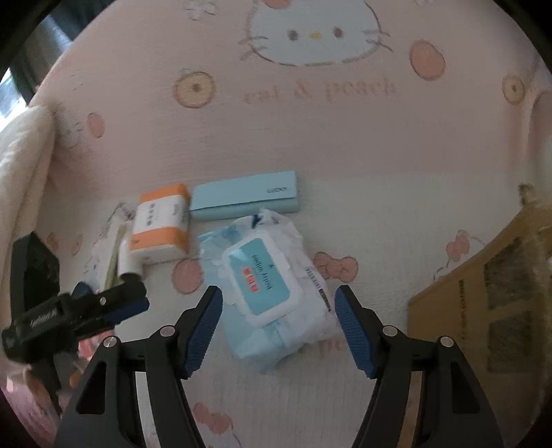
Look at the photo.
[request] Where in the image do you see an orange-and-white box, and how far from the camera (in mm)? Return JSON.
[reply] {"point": [160, 221], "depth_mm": 289}
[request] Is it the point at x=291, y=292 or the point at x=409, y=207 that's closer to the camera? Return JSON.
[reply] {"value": "point at x=291, y=292"}
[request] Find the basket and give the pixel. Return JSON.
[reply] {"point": null}
